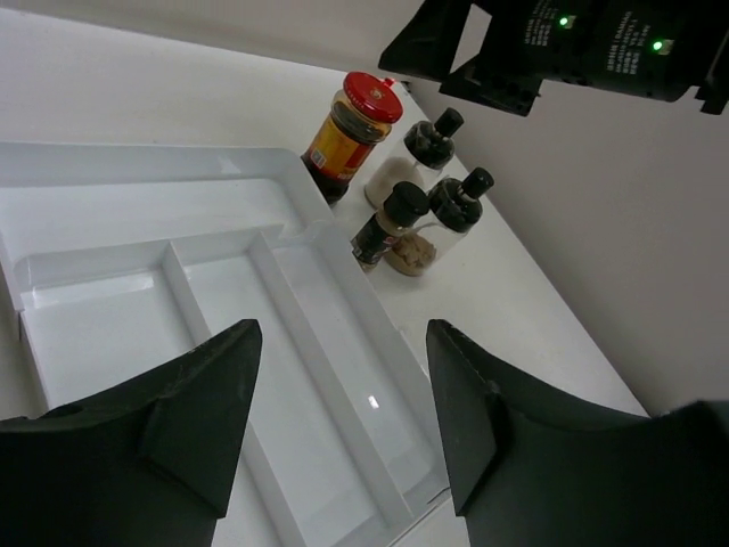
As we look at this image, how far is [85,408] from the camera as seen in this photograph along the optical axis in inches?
2.90

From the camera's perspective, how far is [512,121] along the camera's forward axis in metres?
0.763

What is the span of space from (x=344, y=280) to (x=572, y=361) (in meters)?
0.364

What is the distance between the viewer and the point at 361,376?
1.311 ft

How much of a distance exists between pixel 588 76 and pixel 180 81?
42.8cm

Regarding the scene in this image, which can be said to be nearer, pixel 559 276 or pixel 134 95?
pixel 134 95

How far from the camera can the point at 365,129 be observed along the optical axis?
1.408ft

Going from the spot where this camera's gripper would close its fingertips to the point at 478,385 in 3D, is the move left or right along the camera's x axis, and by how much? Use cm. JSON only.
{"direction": "right", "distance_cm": 3.0}

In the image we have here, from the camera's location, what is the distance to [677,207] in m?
0.615

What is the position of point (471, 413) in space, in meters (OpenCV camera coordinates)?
(0.025, 0.029, 0.097)

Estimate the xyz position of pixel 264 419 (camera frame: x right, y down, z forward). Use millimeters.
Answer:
(-68, 104, 329)

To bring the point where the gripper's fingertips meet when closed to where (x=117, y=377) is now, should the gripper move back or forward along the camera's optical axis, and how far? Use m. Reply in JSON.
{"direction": "forward", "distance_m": 0.144}

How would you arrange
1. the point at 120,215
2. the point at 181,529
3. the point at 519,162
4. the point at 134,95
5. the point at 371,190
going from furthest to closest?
the point at 519,162
the point at 371,190
the point at 134,95
the point at 120,215
the point at 181,529

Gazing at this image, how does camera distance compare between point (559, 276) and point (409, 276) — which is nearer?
point (409, 276)

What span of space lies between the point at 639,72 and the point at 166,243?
32.6 centimetres

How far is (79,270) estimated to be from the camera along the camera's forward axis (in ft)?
1.007

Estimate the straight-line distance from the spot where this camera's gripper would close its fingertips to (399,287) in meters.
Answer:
0.354

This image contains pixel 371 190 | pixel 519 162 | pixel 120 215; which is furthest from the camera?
pixel 519 162

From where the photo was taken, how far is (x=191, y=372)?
95mm

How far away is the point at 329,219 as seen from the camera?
0.439 metres

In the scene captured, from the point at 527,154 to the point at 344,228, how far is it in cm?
42.3

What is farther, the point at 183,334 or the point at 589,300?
the point at 589,300

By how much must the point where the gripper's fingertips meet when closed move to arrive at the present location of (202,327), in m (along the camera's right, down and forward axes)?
(-0.108, 0.018, 0.174)

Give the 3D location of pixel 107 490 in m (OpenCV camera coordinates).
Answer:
(-0.034, 0.029, 0.061)

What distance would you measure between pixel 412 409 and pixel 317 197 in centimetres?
22.5

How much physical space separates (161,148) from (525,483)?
0.393 meters

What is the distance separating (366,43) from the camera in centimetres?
75.0
